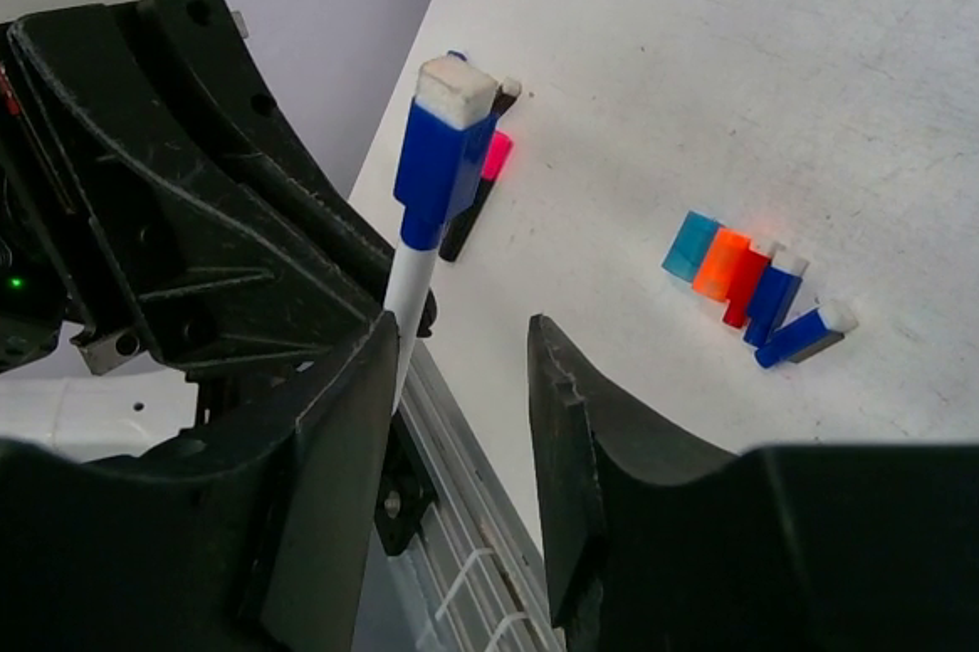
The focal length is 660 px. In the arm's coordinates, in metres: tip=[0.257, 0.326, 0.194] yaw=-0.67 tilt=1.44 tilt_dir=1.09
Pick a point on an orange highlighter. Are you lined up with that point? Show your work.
Orange highlighter: at (714, 278)
Going straight down, the gripper lands at: (859, 428)
Offset right in the image ≈ -0.036 m
Offset up in the image ≈ 0.067 m
Image right, in the arm's axes = (cos(yaw), sin(yaw)) = (cos(-0.67), sin(-0.67)) = (0.784, -0.621)
Image up, in the arm's axes = (-sin(yaw), cos(yaw)) = (0.621, 0.784)
Move = offset right × image right + offset up × image up = -0.036 × (0.784, -0.621) + 0.067 × (0.621, 0.784) = (0.013, 0.075) m
New position = tip + move = (0.257, 0.326) + (0.013, 0.075) = (0.270, 0.401) m
Length of the move = √(0.013² + 0.075²) = 0.076 m
Lined up (within 0.02 m)? 0.076 ≥ 0.02, so no
